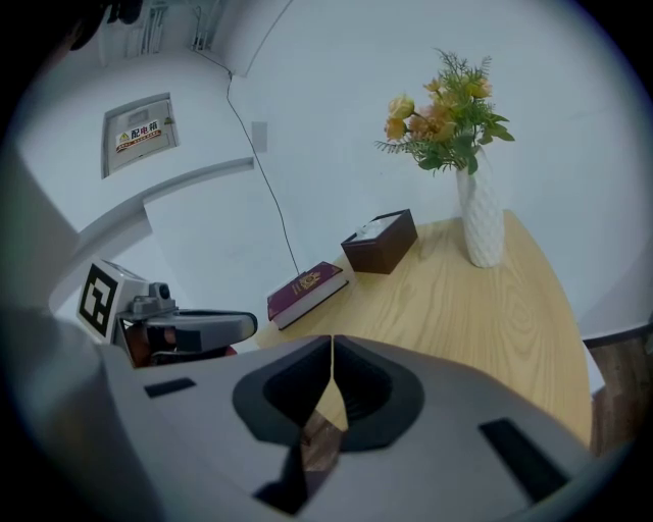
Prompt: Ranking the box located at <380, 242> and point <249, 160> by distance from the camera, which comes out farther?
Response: Point <249, 160>

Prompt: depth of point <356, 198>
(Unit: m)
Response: 0.634 m

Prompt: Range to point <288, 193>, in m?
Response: 0.903 m

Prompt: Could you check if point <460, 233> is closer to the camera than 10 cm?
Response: No

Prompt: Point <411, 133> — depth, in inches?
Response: 6.2 in

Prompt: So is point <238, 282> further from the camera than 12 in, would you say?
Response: Yes

